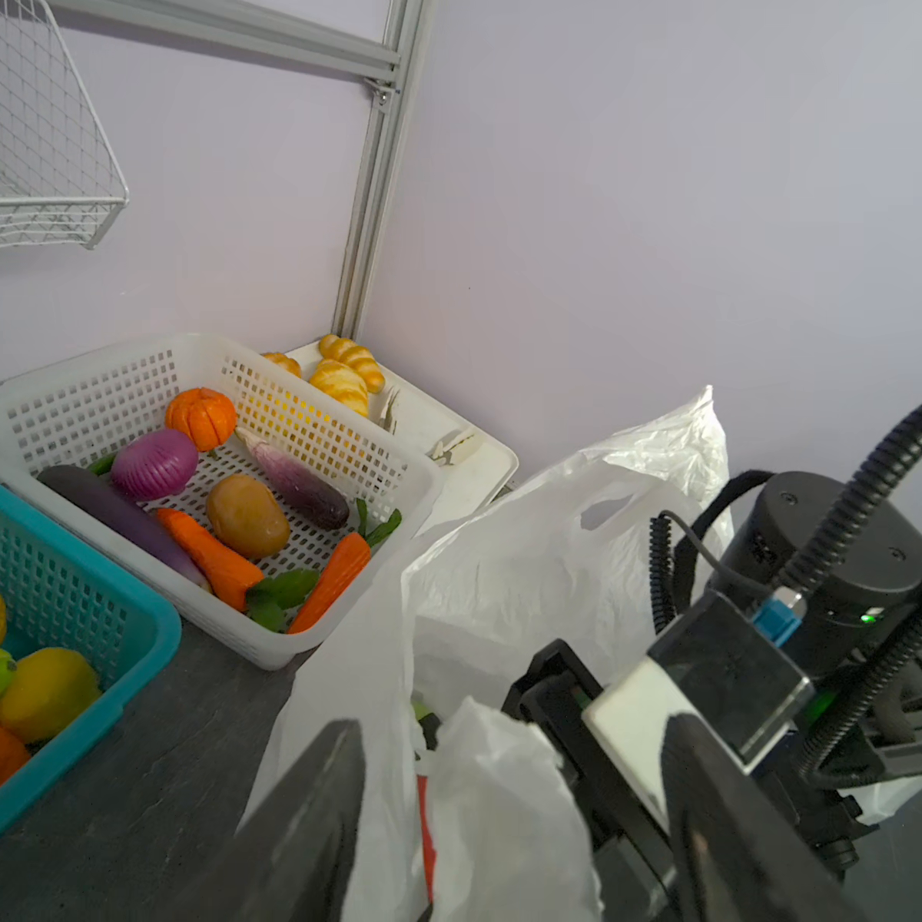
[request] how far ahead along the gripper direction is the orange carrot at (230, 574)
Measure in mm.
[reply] About 310 millimeters, forward only.
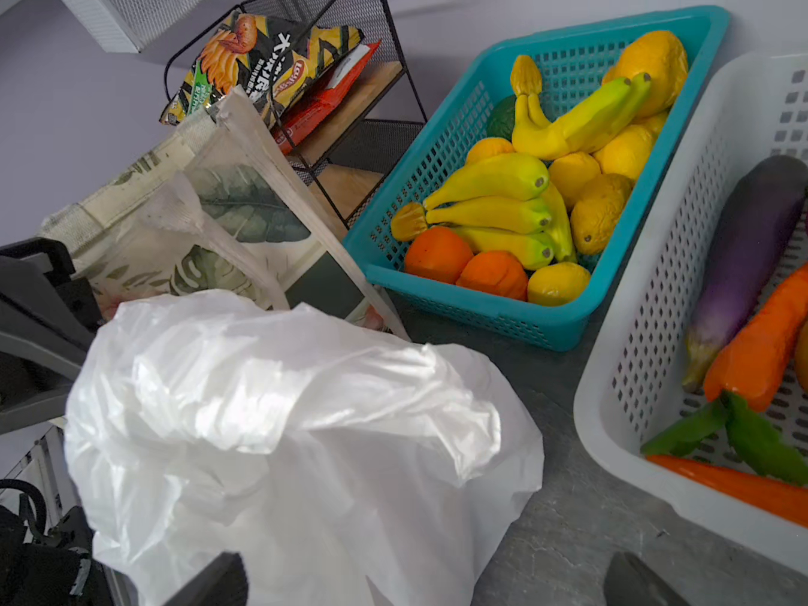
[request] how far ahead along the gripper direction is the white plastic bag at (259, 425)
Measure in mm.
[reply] About 28 millimeters, forward only.
